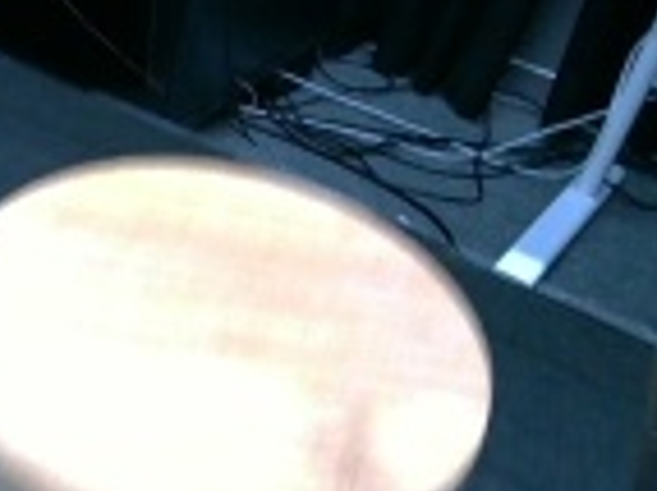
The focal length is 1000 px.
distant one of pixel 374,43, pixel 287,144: Pixel 374,43.
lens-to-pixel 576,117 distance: 2.11 metres.
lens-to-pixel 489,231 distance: 1.87 metres.
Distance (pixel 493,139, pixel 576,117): 0.15 metres.
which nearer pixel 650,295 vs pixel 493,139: Pixel 650,295.
